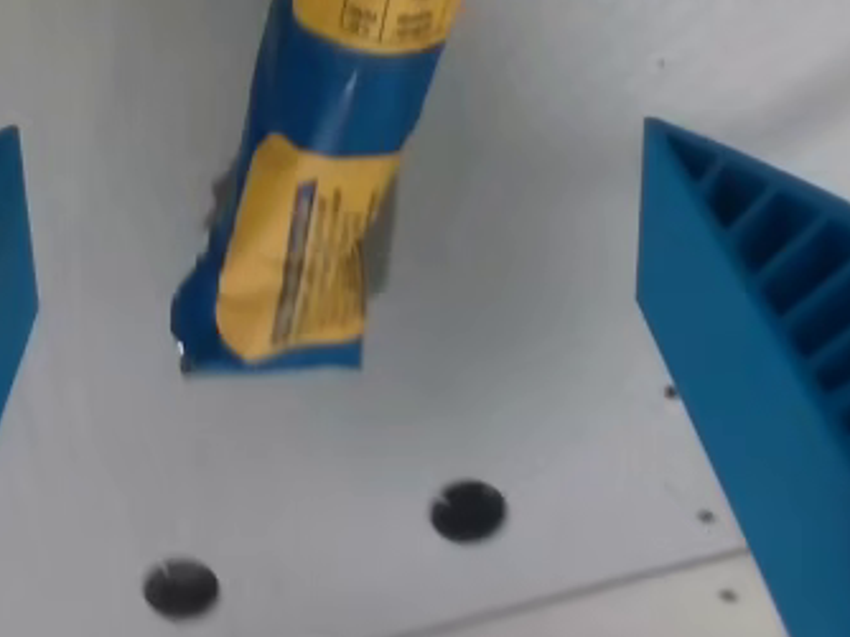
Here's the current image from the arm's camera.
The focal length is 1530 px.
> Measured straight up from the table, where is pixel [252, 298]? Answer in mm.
approx. 30 mm
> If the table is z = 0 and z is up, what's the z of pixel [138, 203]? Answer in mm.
approx. 0 mm
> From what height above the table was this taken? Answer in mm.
approx. 287 mm
